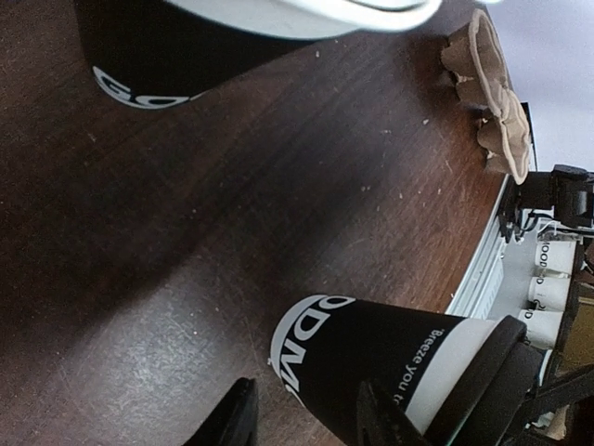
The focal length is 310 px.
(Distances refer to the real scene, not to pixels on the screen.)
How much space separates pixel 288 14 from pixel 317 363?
0.428ft

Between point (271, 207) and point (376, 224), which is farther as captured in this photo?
point (376, 224)

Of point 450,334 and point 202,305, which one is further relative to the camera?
point 202,305

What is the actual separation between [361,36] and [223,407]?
0.23 metres

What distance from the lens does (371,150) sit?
20.3cm

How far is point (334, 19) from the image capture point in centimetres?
4.0

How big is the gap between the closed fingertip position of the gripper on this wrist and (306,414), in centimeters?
12.0

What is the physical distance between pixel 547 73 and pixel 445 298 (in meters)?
0.51

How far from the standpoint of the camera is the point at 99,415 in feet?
0.35

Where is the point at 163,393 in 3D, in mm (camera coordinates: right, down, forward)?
(-69, 79, 128)

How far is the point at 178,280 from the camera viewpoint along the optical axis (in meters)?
0.13

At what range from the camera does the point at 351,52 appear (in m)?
0.18

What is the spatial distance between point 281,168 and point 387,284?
0.12 m

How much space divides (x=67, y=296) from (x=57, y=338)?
2.0cm

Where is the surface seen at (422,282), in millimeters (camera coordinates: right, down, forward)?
(104, 44, 263)

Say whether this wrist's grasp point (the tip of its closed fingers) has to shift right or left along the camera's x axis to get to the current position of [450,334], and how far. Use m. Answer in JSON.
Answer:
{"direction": "right", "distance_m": 0.052}

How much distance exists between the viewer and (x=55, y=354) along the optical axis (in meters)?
0.10

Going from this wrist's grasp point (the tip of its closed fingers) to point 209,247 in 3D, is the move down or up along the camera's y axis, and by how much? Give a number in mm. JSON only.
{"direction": "up", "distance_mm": 46}

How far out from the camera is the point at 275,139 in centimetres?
15.6

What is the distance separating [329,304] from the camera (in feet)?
0.52

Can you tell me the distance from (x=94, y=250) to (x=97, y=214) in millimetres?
15

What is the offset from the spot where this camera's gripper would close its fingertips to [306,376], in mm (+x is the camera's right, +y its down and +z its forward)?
(-1, 14, 42)

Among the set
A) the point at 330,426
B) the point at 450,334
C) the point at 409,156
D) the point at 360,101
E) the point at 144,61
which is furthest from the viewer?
the point at 409,156

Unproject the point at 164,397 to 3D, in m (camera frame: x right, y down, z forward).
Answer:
(-0.069, 0.081, 0.129)

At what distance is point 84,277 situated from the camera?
10.5 centimetres

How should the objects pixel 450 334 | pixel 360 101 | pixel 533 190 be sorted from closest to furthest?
pixel 450 334 < pixel 360 101 < pixel 533 190

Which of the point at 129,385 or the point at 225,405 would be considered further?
the point at 129,385
